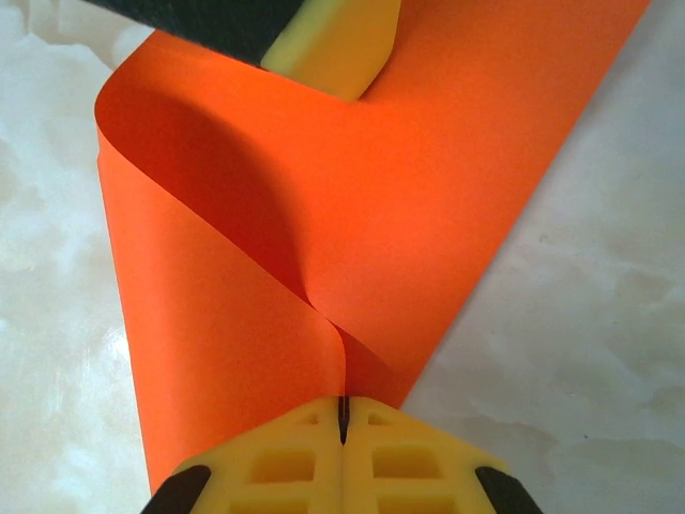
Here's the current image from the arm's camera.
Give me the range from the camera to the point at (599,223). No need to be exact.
4 inches
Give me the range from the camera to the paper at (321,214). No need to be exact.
4 inches
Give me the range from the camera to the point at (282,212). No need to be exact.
4 inches
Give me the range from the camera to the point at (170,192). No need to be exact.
4 inches
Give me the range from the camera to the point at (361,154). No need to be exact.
4 inches
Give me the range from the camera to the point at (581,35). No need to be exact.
4 inches
